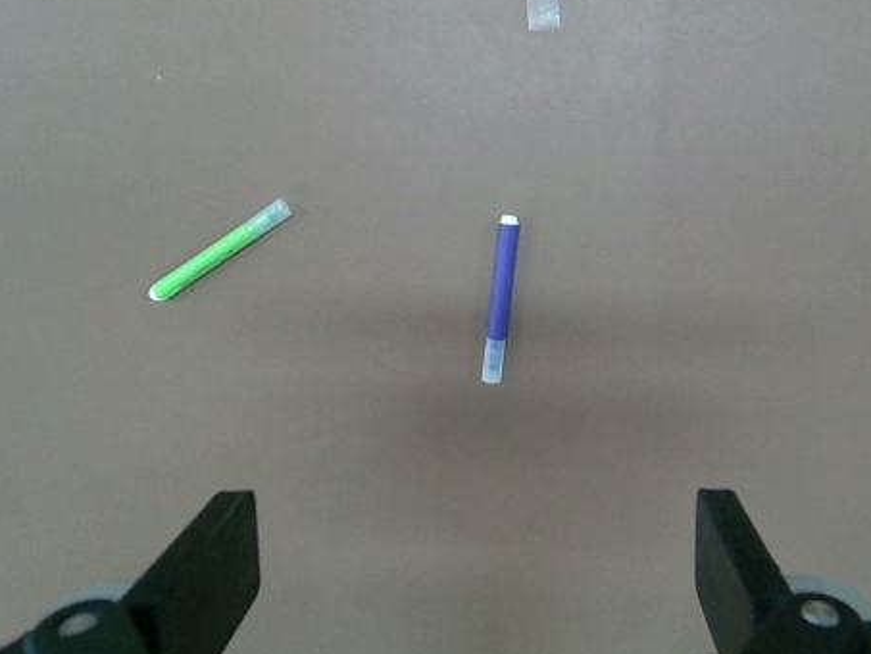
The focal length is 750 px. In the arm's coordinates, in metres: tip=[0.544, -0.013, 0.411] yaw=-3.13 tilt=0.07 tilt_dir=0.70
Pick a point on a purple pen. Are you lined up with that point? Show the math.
Purple pen: at (508, 227)
Going straight down, the gripper lands at: (542, 234)
Offset right in the picture: about -0.026 m
Offset up in the picture: about 0.006 m
Picture right, in the arm's axes = (cos(yaw), sin(yaw)) = (cos(-3.13), sin(-3.13)) = (-1.000, -0.012)
Picture up, in the arm's axes = (-sin(yaw), cos(yaw)) = (0.012, -1.000)
Move = offset right * picture right + offset up * picture up = -0.026 * (-1.000, -0.012) + 0.006 * (0.012, -1.000) = (0.026, -0.006) m
New position = tip + move = (0.544, -0.013) + (0.026, -0.006) = (0.570, -0.019) m
Distance to move = sqrt(0.026^2 + (-0.006)^2) = 0.027 m
Lined up (within 0.02 m)? 0.027 >= 0.02, so no
